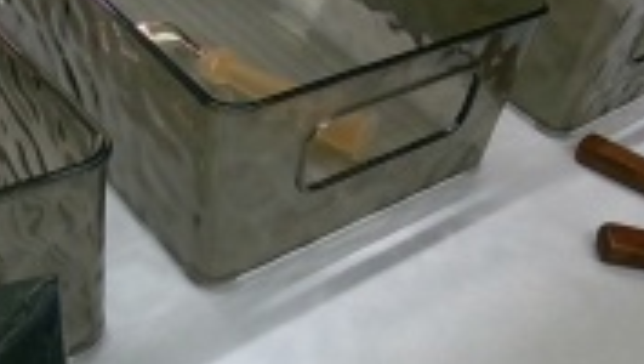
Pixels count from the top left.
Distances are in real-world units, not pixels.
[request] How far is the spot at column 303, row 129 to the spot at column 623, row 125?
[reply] 21.5 centimetres
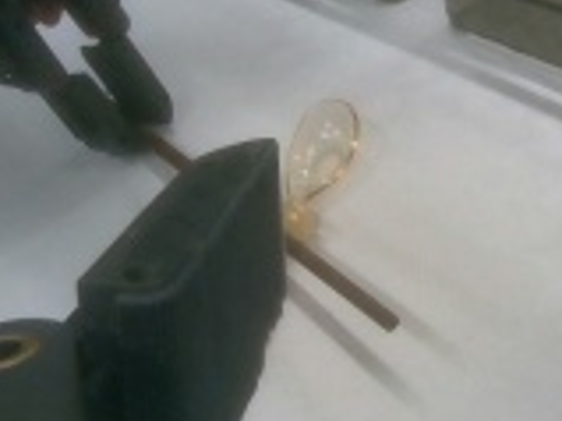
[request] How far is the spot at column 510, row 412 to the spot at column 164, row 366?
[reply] 15.9 centimetres
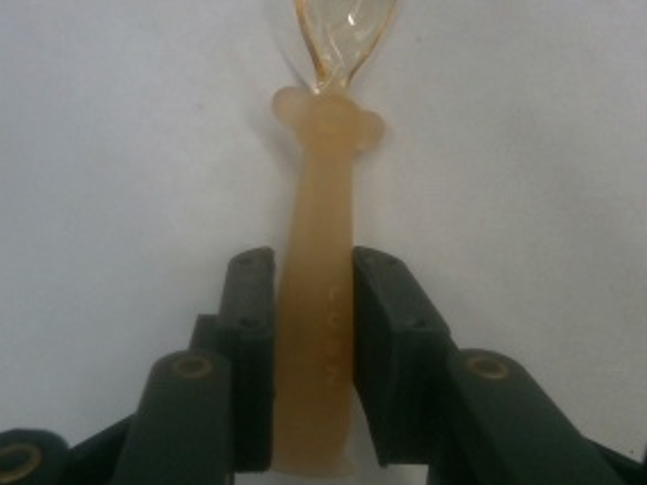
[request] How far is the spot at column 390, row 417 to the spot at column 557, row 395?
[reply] 5.7 centimetres
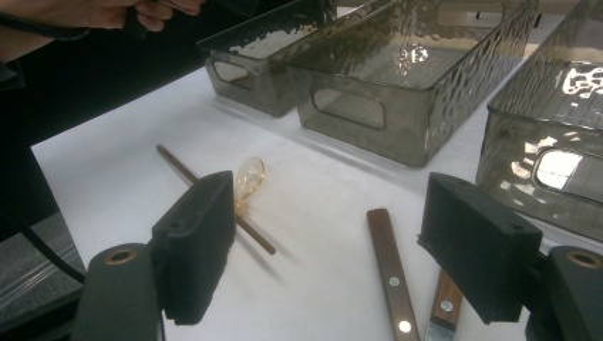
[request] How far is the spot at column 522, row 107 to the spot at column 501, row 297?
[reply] 24.5 centimetres
